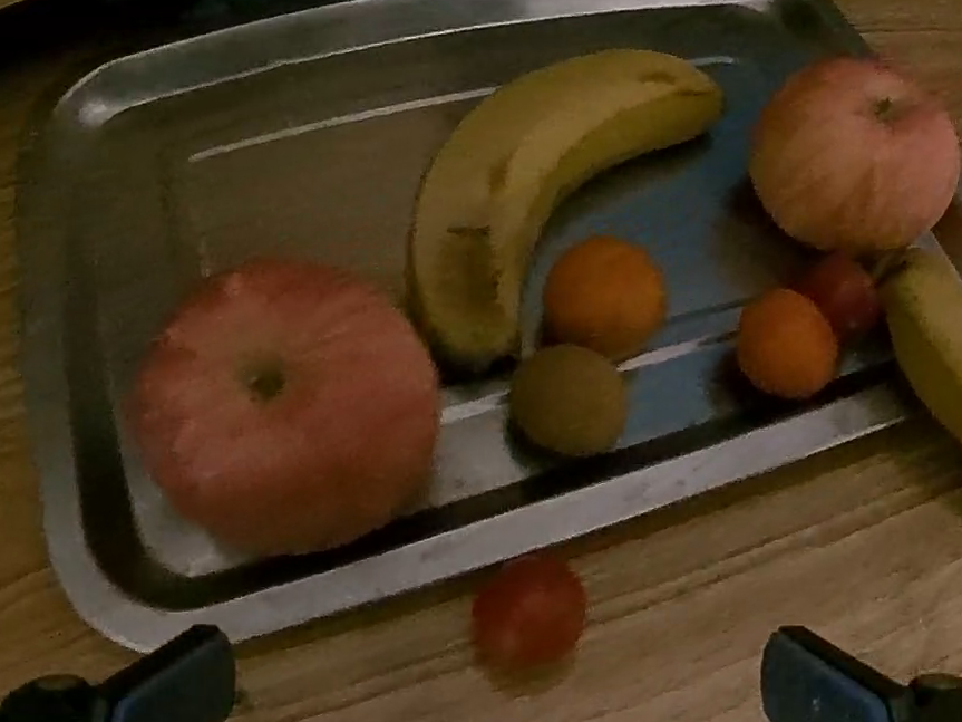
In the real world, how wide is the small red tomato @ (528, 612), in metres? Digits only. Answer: 0.025
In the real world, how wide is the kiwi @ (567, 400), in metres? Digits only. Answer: 0.029
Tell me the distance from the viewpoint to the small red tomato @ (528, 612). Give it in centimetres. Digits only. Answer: 17.3
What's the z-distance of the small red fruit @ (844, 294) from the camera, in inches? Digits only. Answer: 8.3
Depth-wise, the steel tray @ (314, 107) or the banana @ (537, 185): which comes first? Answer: banana
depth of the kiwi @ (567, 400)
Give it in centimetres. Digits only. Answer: 19.3
